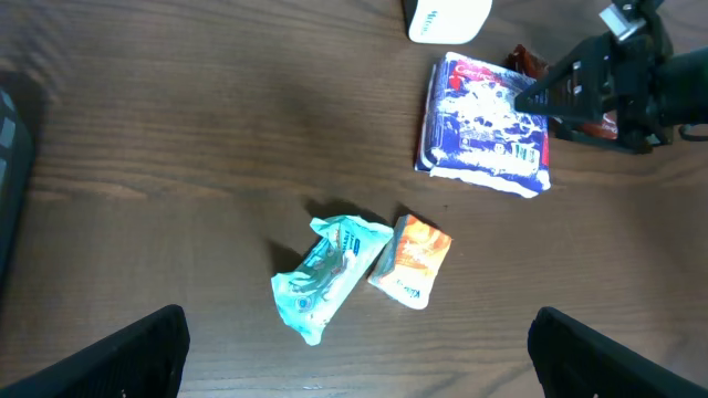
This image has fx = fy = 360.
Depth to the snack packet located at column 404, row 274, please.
12.5 inches
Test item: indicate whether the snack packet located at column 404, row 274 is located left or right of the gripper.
right
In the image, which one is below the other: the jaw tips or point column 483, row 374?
point column 483, row 374
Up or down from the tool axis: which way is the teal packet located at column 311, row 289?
down
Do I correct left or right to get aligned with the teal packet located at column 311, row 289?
left
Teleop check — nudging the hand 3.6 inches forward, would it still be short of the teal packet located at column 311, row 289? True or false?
true
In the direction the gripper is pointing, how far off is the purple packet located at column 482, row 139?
10.3 inches
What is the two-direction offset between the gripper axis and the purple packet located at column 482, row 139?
right: 4.7 inches and down: 1.1 inches
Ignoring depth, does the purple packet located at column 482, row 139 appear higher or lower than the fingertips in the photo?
higher
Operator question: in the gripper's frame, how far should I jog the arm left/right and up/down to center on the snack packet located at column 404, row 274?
right: 1.6 inches and down: 5.0 inches
